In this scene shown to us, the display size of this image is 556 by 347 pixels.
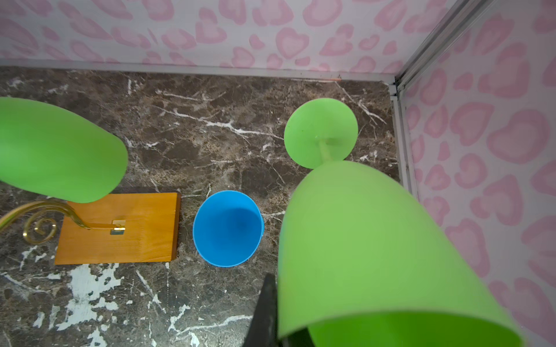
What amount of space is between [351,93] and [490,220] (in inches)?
13.35

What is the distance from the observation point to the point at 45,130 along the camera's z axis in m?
0.162

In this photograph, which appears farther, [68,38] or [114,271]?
[68,38]

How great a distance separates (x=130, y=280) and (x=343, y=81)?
23.83 inches

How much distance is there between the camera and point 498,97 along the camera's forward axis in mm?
307

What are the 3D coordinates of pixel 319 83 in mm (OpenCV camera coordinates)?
(104, -206, 470)

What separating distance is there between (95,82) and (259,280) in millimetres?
567

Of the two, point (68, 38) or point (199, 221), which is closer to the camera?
point (199, 221)

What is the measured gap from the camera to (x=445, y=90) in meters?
0.399

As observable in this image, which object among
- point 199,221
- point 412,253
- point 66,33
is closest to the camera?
point 412,253

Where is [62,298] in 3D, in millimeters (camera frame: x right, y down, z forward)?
(-397, 216, 359)

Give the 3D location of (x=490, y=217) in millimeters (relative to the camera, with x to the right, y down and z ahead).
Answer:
(349, 65, 316)

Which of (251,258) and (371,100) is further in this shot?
(371,100)

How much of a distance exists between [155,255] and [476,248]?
57.2cm

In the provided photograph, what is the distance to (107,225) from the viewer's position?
35.5cm

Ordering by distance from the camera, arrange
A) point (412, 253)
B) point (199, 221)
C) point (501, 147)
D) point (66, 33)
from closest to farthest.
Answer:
point (412, 253) → point (199, 221) → point (501, 147) → point (66, 33)

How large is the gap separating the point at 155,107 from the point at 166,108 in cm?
2.8

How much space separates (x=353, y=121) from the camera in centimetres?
18.8

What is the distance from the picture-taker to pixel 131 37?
0.427m

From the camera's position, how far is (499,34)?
12.07 inches

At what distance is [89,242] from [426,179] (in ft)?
2.321

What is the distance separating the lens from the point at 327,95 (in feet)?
1.523

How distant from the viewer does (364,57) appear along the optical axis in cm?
45.9
